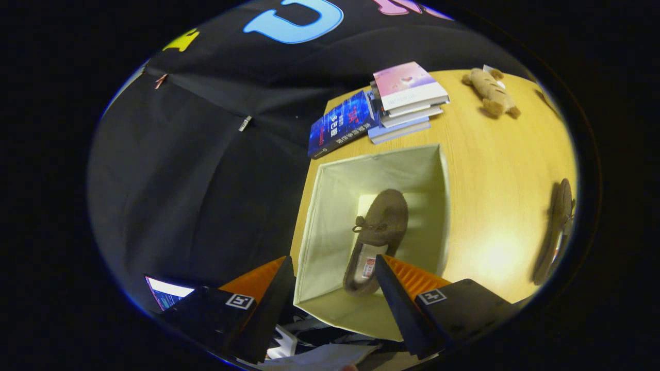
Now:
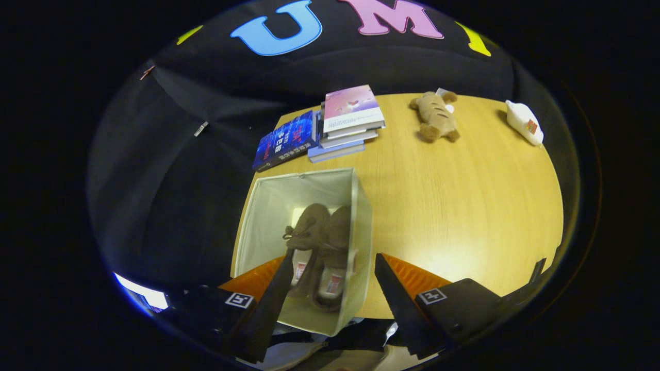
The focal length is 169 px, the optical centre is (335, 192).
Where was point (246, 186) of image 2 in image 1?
[302, 176]
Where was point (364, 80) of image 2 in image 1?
[408, 57]
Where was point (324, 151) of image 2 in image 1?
[387, 130]
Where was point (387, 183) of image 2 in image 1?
[462, 164]
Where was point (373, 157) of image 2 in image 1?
[441, 135]
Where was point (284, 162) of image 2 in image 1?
[342, 146]
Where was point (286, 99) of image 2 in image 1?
[329, 85]
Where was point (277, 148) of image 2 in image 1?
[333, 132]
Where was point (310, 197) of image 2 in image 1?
[380, 182]
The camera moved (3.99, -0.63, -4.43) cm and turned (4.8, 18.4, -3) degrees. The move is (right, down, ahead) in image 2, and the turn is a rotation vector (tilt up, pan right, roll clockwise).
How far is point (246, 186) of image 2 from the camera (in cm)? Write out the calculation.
In image 1: (302, 176)
Lens distortion: too large to triangulate
Estimated depth ~ 89.7 cm
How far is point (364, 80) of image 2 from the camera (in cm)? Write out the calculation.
In image 1: (408, 57)
Lens distortion: too large to triangulate
Estimated depth ~ 54.4 cm
